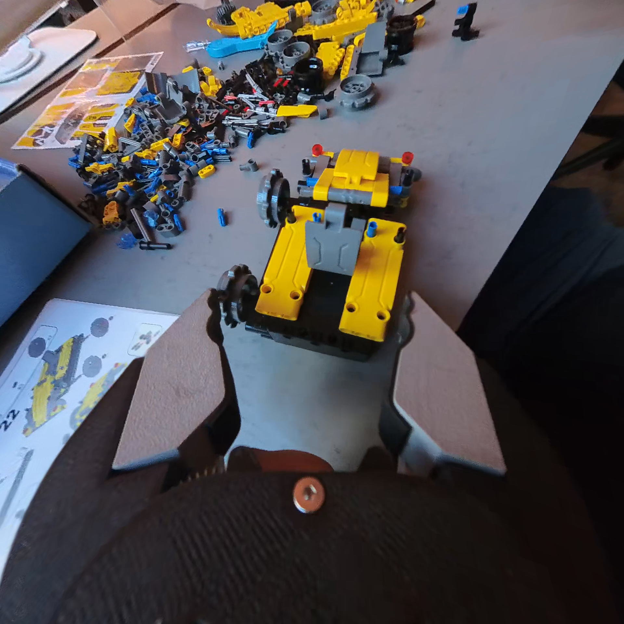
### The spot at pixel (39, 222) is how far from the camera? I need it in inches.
Roughly 7.6 in.

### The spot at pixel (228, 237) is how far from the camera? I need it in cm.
Approximately 21.2 cm.

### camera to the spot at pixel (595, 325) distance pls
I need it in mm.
The camera is 169 mm from the spot at pixel (595, 325).

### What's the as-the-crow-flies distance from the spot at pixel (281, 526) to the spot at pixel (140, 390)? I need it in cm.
It comes to 5.5 cm.

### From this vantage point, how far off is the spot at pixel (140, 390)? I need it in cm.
The depth is 7.5 cm.

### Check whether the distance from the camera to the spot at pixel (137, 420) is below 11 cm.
Yes.

